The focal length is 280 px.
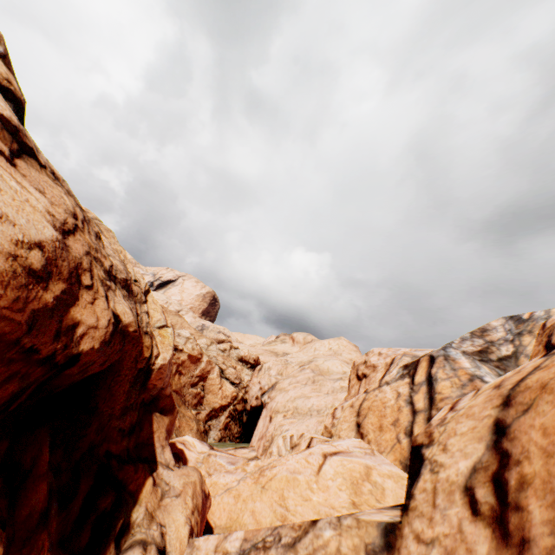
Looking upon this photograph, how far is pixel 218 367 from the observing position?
3278 cm

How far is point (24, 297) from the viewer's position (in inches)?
181

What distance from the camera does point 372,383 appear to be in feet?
66.4

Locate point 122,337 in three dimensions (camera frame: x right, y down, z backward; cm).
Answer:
(-446, 174, -800)

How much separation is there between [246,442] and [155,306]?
2445 cm

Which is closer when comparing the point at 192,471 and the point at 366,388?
the point at 192,471

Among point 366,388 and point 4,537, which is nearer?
point 4,537

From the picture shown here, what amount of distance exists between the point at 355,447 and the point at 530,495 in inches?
487

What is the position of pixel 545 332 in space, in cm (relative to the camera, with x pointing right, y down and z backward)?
(1039, 214, -1077)

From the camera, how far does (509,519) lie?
14.0 ft

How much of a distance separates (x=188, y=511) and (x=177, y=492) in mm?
731

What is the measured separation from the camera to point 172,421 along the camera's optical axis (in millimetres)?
13633

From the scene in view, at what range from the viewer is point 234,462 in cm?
1805

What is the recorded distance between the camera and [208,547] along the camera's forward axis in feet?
27.1

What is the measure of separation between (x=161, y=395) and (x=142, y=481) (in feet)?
14.9

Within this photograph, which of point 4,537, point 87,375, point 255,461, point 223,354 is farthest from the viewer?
point 223,354

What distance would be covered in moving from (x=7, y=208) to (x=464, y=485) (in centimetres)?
994

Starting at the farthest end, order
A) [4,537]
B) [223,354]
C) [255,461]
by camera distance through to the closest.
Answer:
1. [223,354]
2. [255,461]
3. [4,537]

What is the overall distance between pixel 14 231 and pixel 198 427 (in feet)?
91.8

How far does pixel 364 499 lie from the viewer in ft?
37.4

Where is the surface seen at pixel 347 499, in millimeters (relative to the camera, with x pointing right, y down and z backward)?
(2909, 9268, -11562)

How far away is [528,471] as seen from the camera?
4.46m
